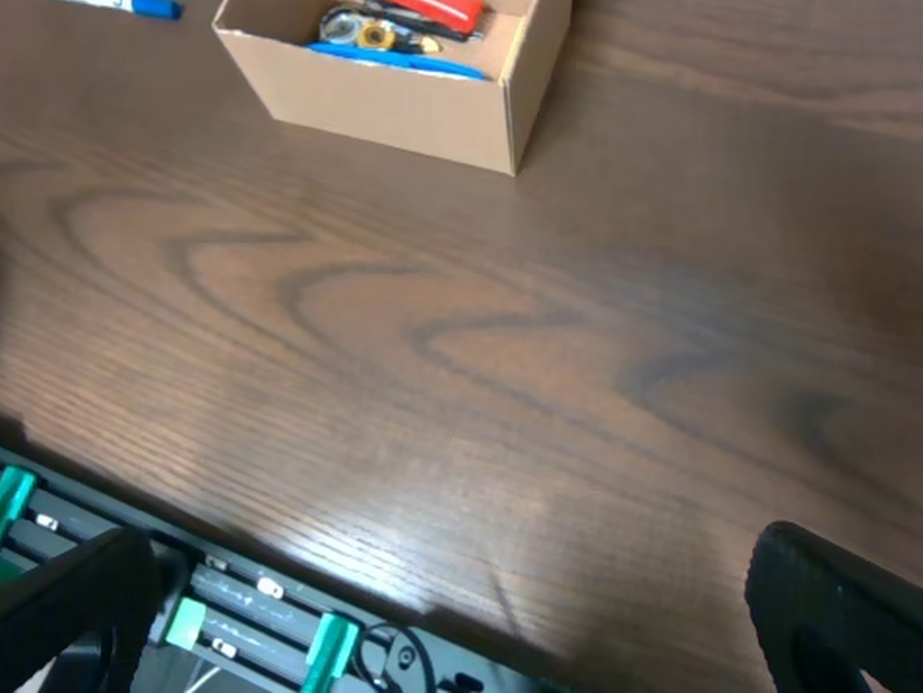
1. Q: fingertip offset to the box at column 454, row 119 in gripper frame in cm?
0.3 centimeters to the right, 3.4 centimeters up, 33.9 centimeters forward.
